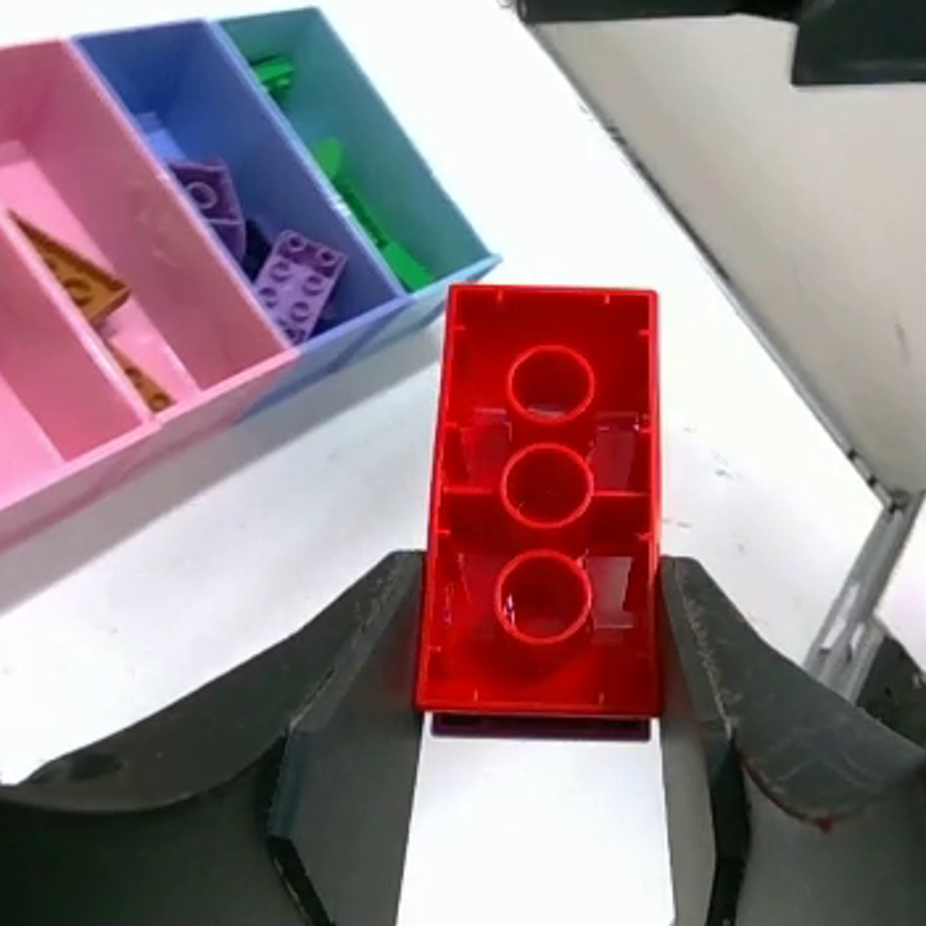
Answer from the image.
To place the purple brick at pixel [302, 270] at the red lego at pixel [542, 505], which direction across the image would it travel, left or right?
Right.
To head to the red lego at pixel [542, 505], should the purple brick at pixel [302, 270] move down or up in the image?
Down.
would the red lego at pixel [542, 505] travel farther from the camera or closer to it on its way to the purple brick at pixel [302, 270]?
Farther.
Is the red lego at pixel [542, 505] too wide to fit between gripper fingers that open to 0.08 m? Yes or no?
No.
